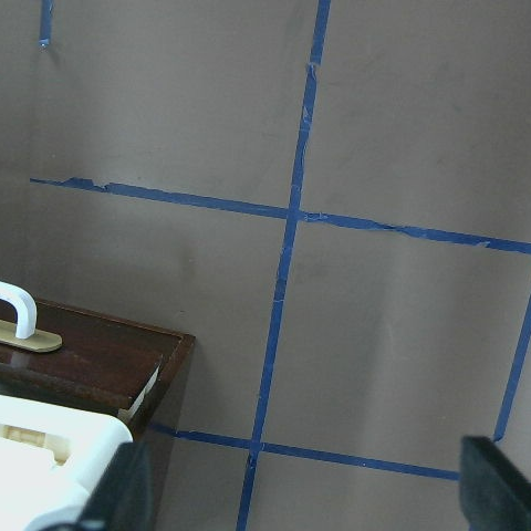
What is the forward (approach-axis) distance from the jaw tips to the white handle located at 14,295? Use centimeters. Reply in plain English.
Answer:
The fingertips would draw level with the white handle located at 14,295 after a forward move of 18.0 cm.
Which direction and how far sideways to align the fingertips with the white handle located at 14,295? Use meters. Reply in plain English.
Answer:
The left-right offset of the white handle located at 14,295 with respect to the end effector is 0.175 m to the left.
